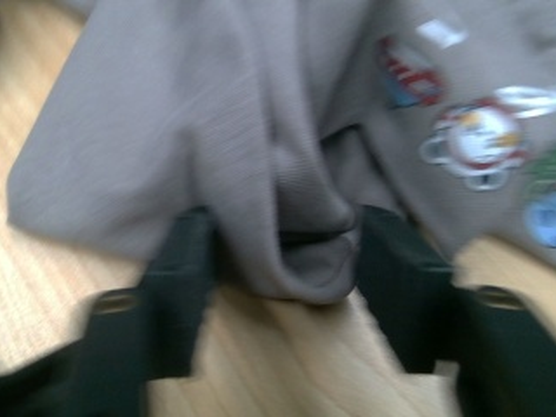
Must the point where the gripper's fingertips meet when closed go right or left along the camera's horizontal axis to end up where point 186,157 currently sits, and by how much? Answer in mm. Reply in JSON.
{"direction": "left", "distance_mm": 24}

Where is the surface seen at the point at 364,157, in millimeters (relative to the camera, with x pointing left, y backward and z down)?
(-28, -126, -17)

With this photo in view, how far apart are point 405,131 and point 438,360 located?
71mm

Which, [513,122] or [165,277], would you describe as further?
[513,122]

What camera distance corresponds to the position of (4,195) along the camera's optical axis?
0.10 m

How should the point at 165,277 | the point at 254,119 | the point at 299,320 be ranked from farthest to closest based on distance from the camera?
1. the point at 299,320
2. the point at 254,119
3. the point at 165,277

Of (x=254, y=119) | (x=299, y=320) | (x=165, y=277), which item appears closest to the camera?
(x=165, y=277)

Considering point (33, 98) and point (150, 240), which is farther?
point (33, 98)

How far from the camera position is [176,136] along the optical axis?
9.4 centimetres

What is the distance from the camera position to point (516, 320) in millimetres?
63

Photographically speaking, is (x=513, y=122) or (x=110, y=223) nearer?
(x=110, y=223)

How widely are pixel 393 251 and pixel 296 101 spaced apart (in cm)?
4.1

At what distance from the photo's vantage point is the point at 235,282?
0.10 metres

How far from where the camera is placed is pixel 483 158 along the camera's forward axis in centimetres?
11.3

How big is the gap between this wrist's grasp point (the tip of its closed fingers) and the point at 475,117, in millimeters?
68

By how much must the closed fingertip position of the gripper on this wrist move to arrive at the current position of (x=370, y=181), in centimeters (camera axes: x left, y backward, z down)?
(-2.8, -1.0, -1.5)

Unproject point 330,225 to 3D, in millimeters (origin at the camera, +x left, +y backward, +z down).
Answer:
(-13, -97, 4)

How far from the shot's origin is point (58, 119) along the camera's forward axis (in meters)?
0.11

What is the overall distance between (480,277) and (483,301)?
5.5 centimetres

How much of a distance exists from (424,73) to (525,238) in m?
0.06

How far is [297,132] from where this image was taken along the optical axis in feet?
0.29

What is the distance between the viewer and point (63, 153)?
10.1 centimetres

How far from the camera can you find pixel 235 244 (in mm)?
91

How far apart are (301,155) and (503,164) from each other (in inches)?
2.49

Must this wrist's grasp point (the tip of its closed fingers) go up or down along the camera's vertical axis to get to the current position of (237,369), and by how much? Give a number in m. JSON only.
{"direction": "down", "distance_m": 0.040}

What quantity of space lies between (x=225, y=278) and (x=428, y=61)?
0.09 meters

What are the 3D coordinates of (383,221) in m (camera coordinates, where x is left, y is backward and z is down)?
(-0.024, -0.088, 0.003)
